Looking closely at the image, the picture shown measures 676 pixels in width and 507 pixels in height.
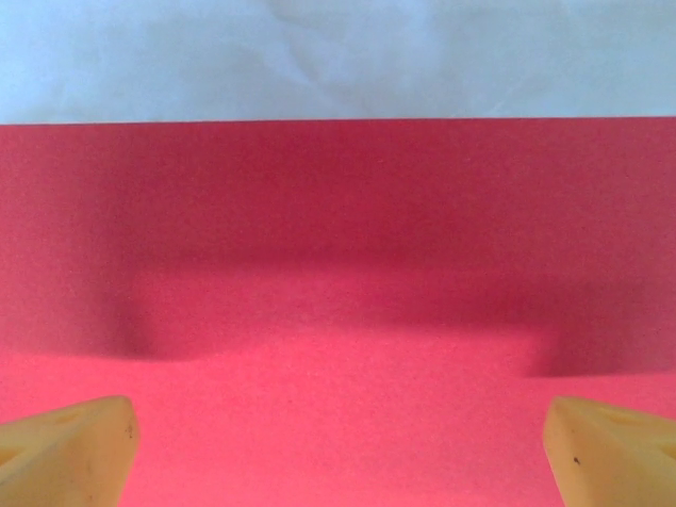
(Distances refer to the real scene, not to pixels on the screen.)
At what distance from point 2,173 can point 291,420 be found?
0.293 ft

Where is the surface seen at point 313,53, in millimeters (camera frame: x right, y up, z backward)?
(-5, 38, -80)

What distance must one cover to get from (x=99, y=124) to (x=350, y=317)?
0.225 ft

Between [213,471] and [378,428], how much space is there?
0.163ft

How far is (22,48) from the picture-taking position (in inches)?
3.22

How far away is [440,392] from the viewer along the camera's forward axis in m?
0.107

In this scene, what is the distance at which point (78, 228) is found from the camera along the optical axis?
0.094 m

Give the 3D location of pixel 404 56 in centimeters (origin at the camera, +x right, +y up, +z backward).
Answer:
(1.3, 3.8, -8.0)

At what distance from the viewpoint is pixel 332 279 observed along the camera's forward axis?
9.7cm

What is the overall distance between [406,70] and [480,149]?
0.022m

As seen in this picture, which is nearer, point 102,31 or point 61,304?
point 102,31

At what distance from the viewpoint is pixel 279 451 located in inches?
4.54

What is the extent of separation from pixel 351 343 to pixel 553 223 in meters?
0.053

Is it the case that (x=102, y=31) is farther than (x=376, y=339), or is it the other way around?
(x=376, y=339)

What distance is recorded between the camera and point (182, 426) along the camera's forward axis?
11.3 centimetres

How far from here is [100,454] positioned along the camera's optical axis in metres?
0.080

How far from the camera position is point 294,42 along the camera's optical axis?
8.0 cm

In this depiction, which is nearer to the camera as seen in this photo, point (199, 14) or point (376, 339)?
point (199, 14)

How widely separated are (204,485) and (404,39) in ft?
0.416

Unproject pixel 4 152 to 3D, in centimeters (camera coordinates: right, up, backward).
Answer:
(-7.1, 2.2, -8.9)

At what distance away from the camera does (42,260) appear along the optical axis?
0.098 metres
